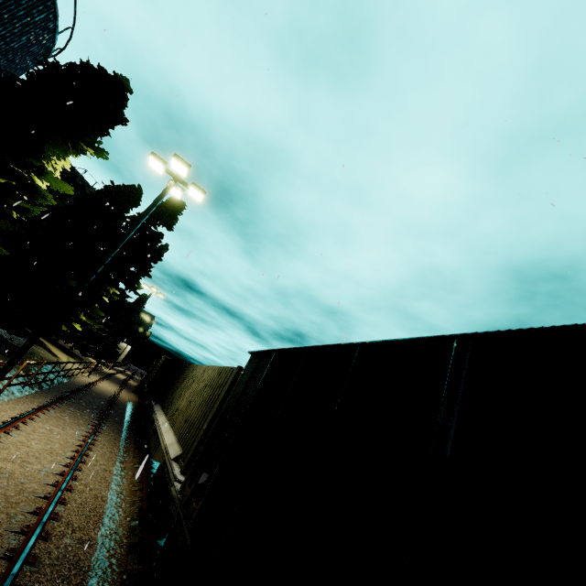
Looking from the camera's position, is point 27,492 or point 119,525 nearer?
point 27,492

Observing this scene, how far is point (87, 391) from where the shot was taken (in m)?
19.7

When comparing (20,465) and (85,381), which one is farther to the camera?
(85,381)

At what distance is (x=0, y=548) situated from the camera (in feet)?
14.1

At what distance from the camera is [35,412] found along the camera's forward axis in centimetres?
1033

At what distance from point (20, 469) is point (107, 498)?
6.95ft

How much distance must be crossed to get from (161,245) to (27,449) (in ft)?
115

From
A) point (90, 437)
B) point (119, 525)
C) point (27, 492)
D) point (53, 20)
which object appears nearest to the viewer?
point (27, 492)

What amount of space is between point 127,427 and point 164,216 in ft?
67.4

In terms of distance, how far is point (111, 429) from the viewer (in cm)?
1359

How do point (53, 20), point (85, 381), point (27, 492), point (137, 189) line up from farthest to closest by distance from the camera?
1. point (85, 381)
2. point (137, 189)
3. point (53, 20)
4. point (27, 492)

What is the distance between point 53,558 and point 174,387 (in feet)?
34.4

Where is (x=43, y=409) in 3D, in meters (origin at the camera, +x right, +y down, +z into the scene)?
(-9.55, 4.47, 11.21)

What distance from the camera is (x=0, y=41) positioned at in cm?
1130

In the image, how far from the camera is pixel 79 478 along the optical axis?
24.7 ft

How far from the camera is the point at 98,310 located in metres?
27.2

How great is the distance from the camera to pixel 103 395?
21.7 metres

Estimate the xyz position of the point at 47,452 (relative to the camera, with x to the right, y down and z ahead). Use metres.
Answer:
(-6.77, 4.40, 8.07)

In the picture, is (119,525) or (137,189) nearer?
(119,525)

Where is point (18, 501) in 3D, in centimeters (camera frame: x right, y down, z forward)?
(-519, 394, 554)

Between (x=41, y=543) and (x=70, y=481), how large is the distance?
2.80 m

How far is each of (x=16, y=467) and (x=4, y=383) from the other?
7.56 metres

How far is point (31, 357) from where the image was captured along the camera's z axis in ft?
59.6
